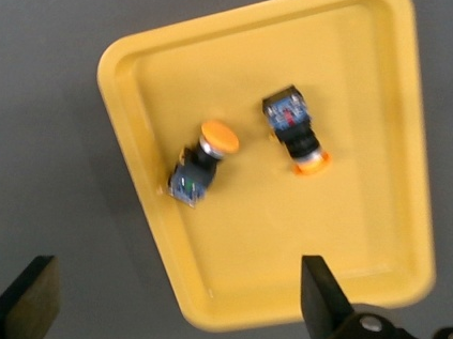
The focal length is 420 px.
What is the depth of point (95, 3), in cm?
37.2
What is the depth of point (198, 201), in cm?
43.6
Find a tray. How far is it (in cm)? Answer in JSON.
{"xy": [340, 42], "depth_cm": 36.5}
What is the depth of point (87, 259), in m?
0.48
